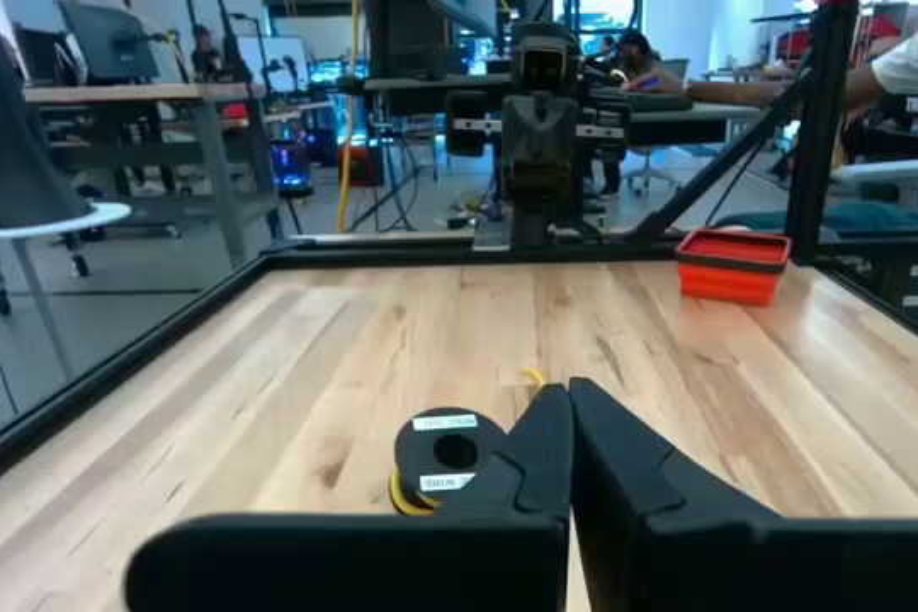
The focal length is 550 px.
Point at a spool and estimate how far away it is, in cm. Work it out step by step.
Position in the image: (449, 439)
Edges: (391, 498), (476, 413)
Size in pixels = sqrt((476 - 391)**2 + (498 - 413)**2) = 120 px
Physical size ~ 6.8 cm
Depth = focal length * physical size / size in pixels = 550 * 6.8 / 120 = 31.2 cm
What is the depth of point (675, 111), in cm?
117.8
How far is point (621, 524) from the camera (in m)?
0.068
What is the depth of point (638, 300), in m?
0.628
